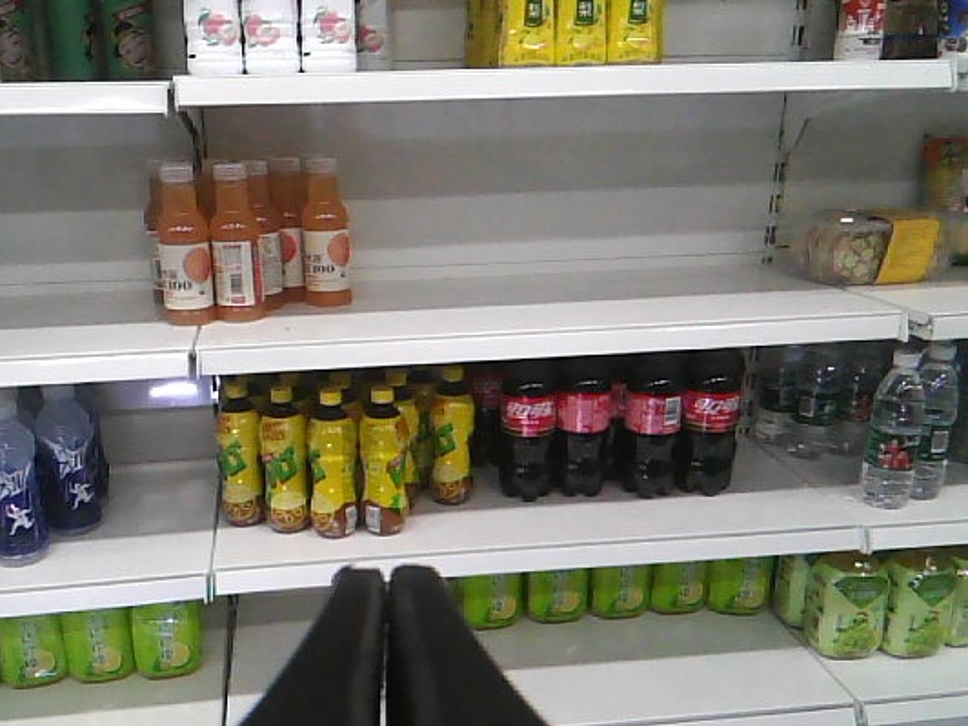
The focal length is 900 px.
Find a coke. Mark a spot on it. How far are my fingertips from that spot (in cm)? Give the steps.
Where the fingertips would meet: pixel (381, 634), depth ≈ 12.0 cm
Coke: pixel (710, 401), depth ≈ 127.2 cm
Ahead = object depth - fingertip depth = 127.2 - 12.0 = 115.2 cm
Right of the fingertips ≈ 46.4 cm
Down from the fingertips ≈ -4.1 cm
Total distance = √(ahead² + right² + down²) = √(115.2² + 46.4² + (-4.1)²) = 124.3 cm
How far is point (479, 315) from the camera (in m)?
1.177
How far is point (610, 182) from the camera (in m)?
1.389
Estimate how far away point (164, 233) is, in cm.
112.0
